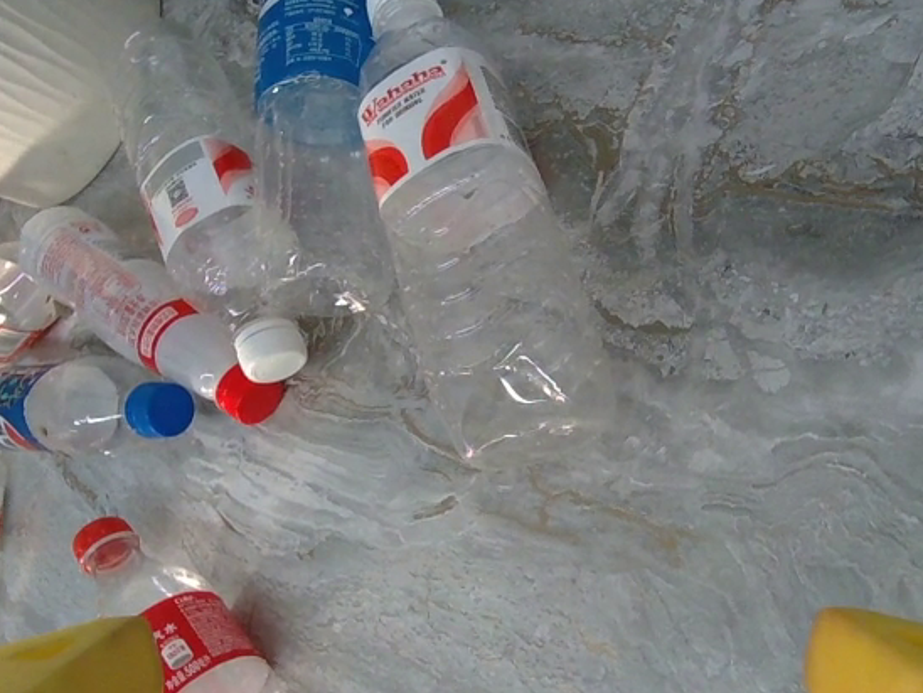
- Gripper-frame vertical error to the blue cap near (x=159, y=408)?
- down: 3.2 in
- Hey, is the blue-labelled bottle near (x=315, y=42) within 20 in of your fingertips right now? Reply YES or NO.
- YES
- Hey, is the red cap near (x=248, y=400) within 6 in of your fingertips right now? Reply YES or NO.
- NO
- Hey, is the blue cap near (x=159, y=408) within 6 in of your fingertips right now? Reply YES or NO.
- NO
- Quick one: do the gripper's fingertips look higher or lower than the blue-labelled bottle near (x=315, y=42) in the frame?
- lower
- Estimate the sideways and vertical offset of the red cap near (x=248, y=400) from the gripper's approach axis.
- left: 4.6 in, down: 2.8 in
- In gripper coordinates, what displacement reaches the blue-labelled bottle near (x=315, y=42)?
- left: 2.9 in, up: 3.6 in, forward: 10.4 in
